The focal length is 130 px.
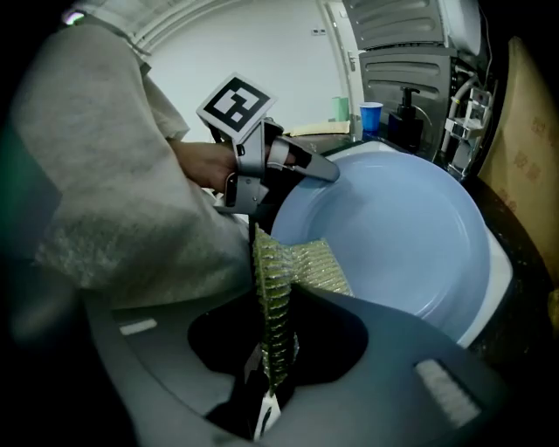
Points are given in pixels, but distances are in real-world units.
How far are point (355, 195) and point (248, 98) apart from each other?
185 mm

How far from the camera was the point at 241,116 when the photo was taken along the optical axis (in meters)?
0.107

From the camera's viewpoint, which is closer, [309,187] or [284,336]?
[284,336]

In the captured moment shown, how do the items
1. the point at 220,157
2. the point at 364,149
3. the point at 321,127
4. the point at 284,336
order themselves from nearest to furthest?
1. the point at 284,336
2. the point at 220,157
3. the point at 364,149
4. the point at 321,127

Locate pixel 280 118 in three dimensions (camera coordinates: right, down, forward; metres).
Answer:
(-0.024, -1.213, 1.362)

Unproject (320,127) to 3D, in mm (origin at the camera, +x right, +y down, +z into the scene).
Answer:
(129, -310, 383)

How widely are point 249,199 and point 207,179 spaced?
62mm

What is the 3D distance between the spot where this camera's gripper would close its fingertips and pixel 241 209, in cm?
9.6

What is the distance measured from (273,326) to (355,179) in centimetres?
20.6

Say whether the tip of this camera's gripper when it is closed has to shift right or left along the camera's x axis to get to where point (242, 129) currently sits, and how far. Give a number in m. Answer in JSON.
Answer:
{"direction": "left", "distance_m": 0.032}

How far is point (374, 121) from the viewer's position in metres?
0.286

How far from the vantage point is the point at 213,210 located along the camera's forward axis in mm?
146

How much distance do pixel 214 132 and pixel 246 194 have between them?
92 mm

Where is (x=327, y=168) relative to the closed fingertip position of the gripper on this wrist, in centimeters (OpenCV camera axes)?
(6.7, -12.1, 5.7)

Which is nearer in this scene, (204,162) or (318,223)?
(204,162)

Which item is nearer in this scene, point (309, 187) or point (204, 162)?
point (204, 162)

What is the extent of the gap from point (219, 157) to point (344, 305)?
179mm

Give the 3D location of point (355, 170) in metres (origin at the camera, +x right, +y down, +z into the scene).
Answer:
(0.109, -0.073, 0.178)

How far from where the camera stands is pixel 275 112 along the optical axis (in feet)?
4.311

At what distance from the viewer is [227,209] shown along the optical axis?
6.19 inches

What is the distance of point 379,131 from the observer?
0.986 feet

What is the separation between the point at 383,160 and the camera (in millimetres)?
159

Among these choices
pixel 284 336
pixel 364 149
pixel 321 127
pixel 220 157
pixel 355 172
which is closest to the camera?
pixel 284 336

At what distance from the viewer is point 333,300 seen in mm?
65

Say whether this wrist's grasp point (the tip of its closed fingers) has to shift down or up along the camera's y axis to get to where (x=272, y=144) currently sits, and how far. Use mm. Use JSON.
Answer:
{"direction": "up", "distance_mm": 138}

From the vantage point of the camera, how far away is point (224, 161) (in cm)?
14.2

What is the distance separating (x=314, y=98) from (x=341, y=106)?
4.617 feet
